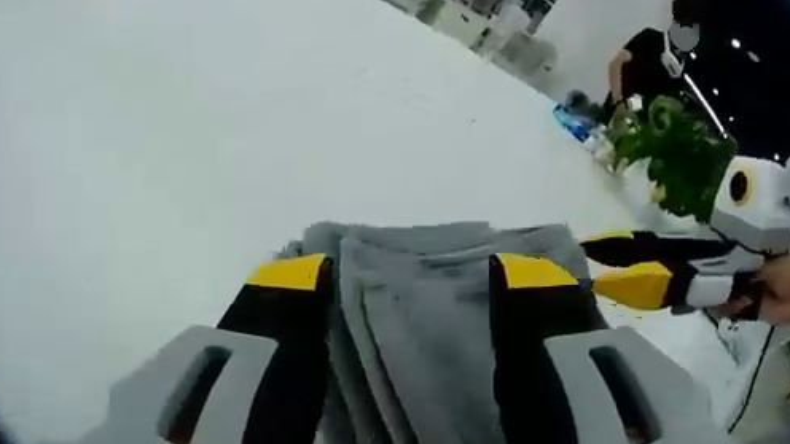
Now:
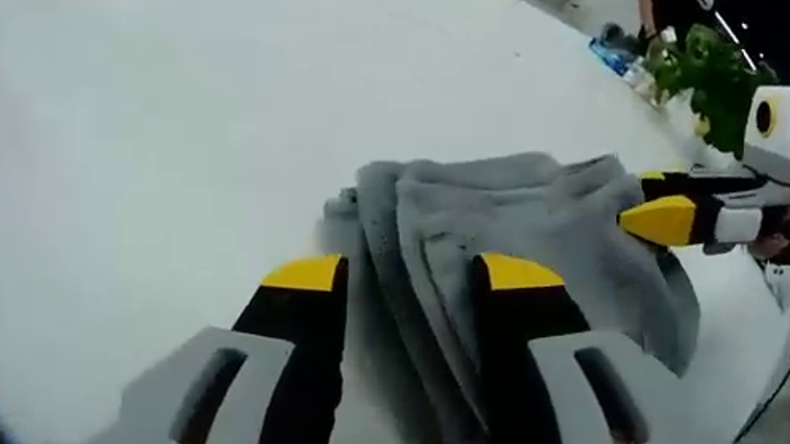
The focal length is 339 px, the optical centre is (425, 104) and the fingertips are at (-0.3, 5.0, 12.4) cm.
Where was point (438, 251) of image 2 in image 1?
[377, 300]
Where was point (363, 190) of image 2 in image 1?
[309, 244]
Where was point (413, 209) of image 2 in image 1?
[353, 264]
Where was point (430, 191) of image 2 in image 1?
[367, 252]
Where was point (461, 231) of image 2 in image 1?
[396, 287]
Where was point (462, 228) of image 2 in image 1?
[397, 285]
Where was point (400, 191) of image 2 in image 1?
[343, 248]
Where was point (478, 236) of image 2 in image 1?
[413, 293]
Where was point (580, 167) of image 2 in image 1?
[523, 233]
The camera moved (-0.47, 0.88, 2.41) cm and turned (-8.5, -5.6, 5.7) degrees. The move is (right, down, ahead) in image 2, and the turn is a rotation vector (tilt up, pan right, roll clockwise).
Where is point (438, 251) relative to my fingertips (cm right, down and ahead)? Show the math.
Match in image 1: (377, 300)
Lens distortion: too large to triangulate
Estimated depth ≈ 11.9 cm
Right of the camera ≈ 0.5 cm
Down from the camera ≈ 5.5 cm
From the fingertips = (right, down, depth) − fingertips = (0.5, 5.5, 11.9) − (-0.3, 5.0, 12.4) = (0.8, 0.5, -0.5) cm
Is that point where the fingertips would close? yes
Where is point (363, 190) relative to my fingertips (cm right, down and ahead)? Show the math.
Match in image 1: (309, 244)
Lens distortion: too large to triangulate
Estimated depth ≈ 14.9 cm
Right of the camera = (x − centre x) × depth ÷ focal length = (363 − 425) × 14.9 ÷ 339 = -2.7 cm
Down from the camera = (y − centre y) × depth ÷ focal length = (190 − 104) × 14.9 ÷ 339 = 3.8 cm
From the fingertips = (right, down, depth) − fingertips = (-2.7, 3.8, 14.9) − (-0.3, 5.0, 12.4) = (-2.4, -1.2, 2.5) cm
Is that point where the fingertips would close? no
